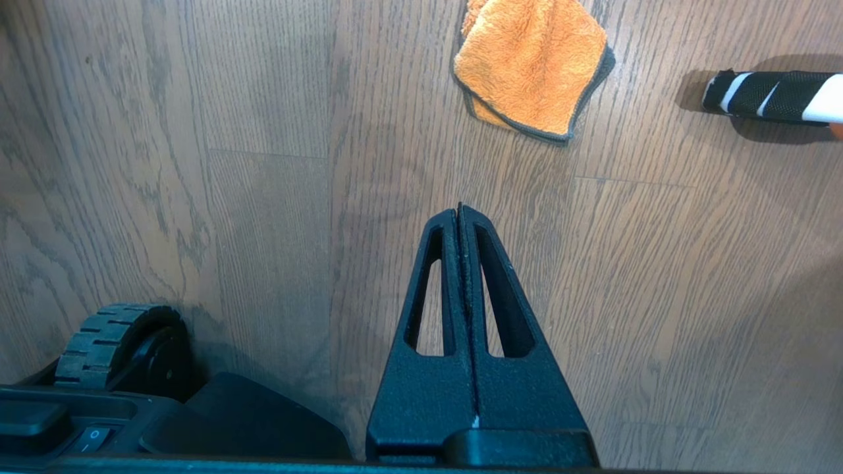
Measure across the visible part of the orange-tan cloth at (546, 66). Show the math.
Actual span: about 13.6 cm
Opposite edges: (460, 47), (602, 79)
Span in the image = sqrt((602 - 460)^2 + (79 - 47)^2) = 146 px
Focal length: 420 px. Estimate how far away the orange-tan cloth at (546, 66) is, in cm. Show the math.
Depth = focal length * actual span / span in the image = 420 * 13.6 / 146 = 39.1 cm
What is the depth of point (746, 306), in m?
0.480
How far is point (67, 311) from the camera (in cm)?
53.1
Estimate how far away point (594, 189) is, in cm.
43.4
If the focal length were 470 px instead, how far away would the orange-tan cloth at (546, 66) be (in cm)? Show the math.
Depth = focal length * actual span / span in the image = 470 * 13.6 / 146 = 43.8 cm
